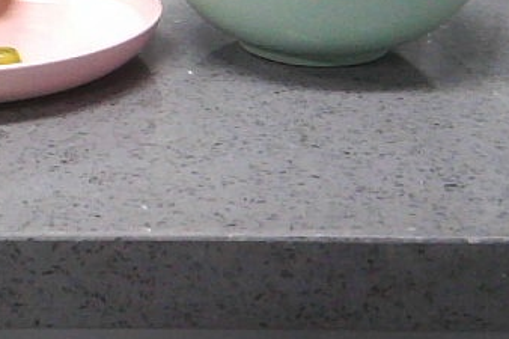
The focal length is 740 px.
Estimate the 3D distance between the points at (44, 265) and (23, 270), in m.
0.008
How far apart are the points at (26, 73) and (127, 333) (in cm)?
11.8
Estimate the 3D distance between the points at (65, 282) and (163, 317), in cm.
3.7
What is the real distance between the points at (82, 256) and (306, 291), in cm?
7.9
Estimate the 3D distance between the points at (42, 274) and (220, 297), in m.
0.063
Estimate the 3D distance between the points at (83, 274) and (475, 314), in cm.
13.9
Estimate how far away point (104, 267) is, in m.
0.256
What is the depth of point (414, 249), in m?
0.252
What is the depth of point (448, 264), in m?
0.254
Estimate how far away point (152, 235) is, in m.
0.253
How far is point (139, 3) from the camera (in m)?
0.444
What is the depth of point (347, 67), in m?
0.392
